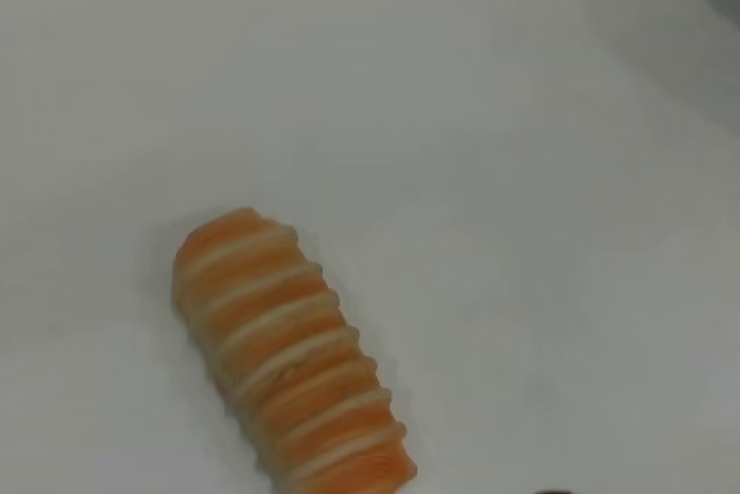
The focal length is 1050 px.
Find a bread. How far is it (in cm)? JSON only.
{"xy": [288, 363], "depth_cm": 43.9}
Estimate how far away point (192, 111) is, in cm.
51.8
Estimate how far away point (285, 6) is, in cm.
54.2
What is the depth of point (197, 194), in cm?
50.5
